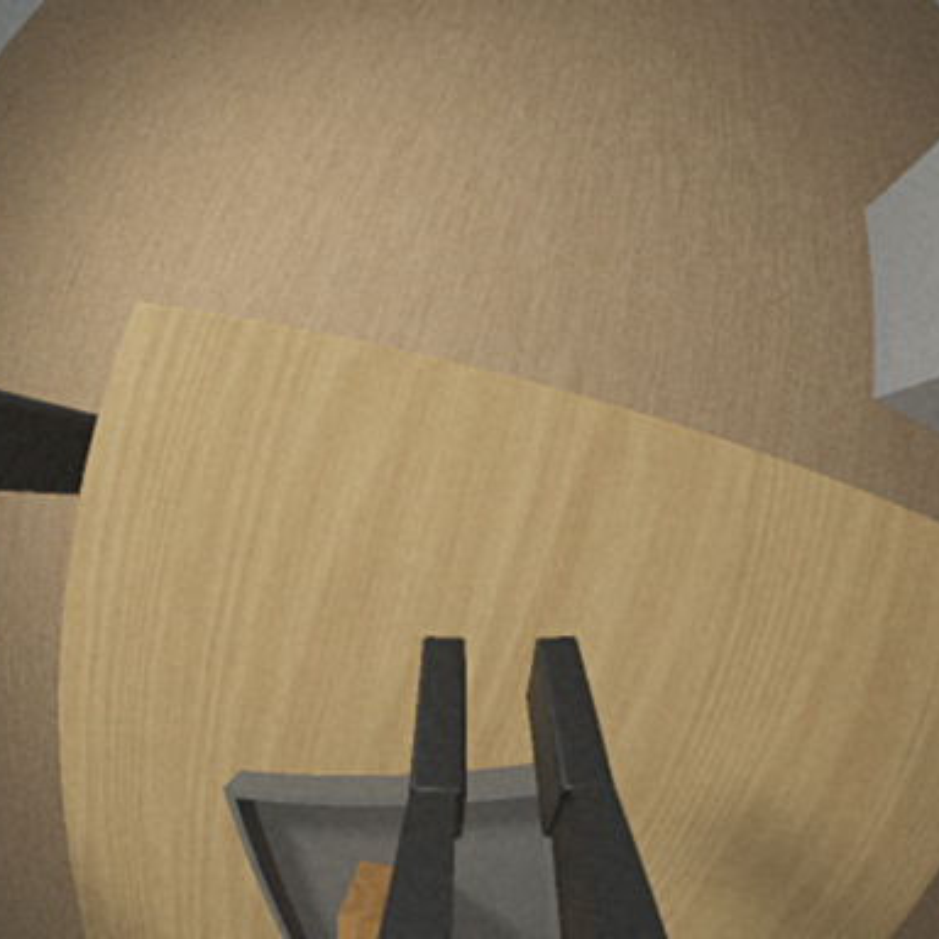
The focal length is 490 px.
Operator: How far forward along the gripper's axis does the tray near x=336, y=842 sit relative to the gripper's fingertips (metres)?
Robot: 0.006 metres
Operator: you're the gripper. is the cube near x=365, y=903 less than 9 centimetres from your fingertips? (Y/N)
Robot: N
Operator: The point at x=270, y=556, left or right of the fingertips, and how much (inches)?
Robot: left: 2.9 inches
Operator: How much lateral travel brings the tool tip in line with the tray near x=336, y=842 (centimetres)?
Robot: left: 5.2 centimetres
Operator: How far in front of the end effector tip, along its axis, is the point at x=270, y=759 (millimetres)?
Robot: 26 millimetres
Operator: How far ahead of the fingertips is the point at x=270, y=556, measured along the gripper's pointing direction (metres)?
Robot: 0.063 metres
